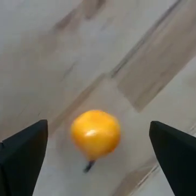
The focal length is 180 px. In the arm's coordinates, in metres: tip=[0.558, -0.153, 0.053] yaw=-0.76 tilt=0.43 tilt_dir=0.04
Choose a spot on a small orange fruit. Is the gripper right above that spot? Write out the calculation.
Small orange fruit: pixel (95, 133)
Where the gripper would land: (99, 130)
Gap right in the image ~ -0.006 m
Gap up in the image ~ 0.000 m
Image right, in the arm's axes = (cos(yaw), sin(yaw)) = (cos(-0.76), sin(-0.76)) = (0.725, -0.689)
Image up, in the arm's axes = (-sin(yaw), cos(yaw)) = (0.689, 0.725)
Move = gap right * image right + gap up * image up = -0.006 * (0.725, -0.689) + 0.000 * (0.689, 0.725) = (-0.004, 0.004) m
Goal = tip + move = (0.558, -0.153) + (-0.004, 0.004) = (0.554, -0.149) m
Distance to move = sqrt((-0.004)**2 + 0.004**2) = 0.006 m
Lined up (within 0.02 m)? 0.006 < 0.02, so yes
